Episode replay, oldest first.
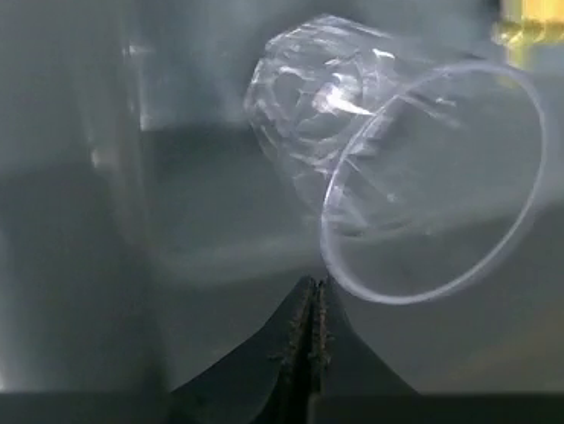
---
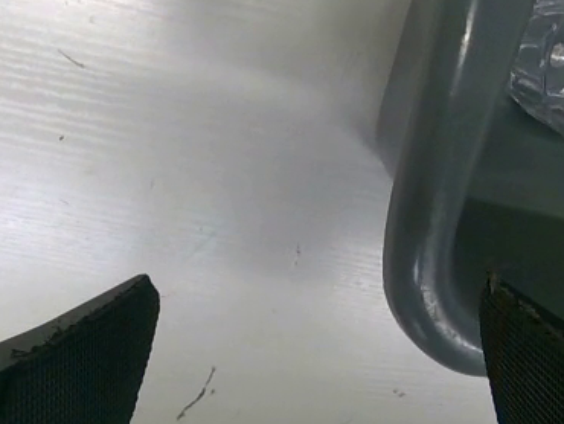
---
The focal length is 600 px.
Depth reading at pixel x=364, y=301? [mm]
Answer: It's 348mm away.
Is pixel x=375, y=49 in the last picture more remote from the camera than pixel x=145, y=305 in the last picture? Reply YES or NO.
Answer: YES
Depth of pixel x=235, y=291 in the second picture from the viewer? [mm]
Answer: Pixel x=235, y=291 in the second picture sits about 334mm away.
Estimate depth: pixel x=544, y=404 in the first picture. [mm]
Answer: 32mm or so.
